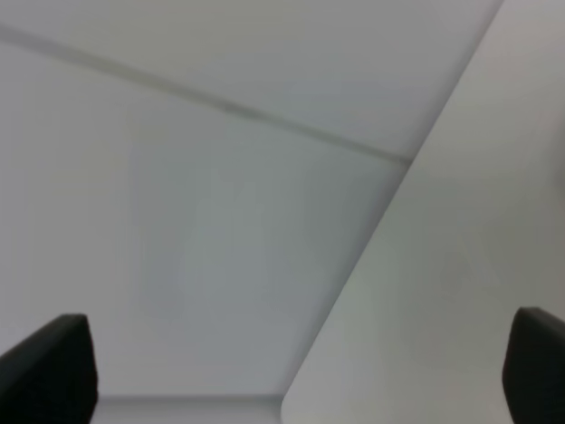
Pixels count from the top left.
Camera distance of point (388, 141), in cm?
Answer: 67.5 cm.
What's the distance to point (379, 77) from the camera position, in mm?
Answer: 622 mm.
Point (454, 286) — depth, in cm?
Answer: 60.7 cm.
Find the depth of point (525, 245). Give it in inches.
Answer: 21.4 in.
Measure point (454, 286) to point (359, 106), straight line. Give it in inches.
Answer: 9.0 in.
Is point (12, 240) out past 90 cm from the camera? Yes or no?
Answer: No.
